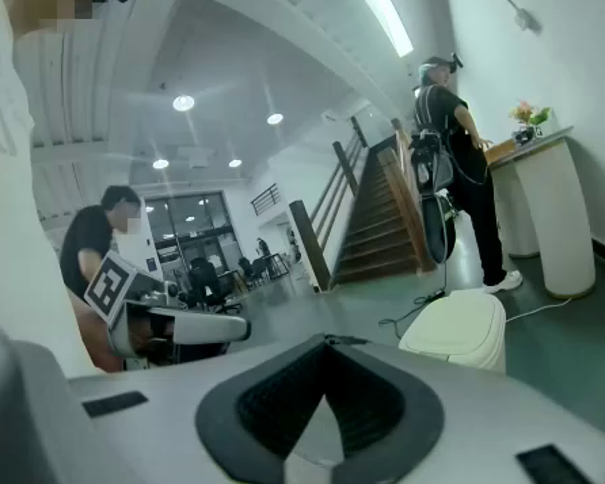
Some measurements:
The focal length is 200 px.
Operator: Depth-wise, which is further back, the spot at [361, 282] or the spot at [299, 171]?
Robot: the spot at [299, 171]
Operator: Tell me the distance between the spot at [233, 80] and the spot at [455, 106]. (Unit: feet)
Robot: approximately 16.4 feet
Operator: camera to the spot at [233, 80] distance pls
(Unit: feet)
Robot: approximately 12.9 feet
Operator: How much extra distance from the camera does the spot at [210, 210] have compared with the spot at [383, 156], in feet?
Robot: approximately 16.0 feet
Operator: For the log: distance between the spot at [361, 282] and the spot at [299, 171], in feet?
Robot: approximately 6.8 feet
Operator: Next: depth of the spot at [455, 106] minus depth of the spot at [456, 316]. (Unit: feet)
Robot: approximately 1.2 feet
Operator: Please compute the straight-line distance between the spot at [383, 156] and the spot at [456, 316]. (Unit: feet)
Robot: approximately 6.0 feet
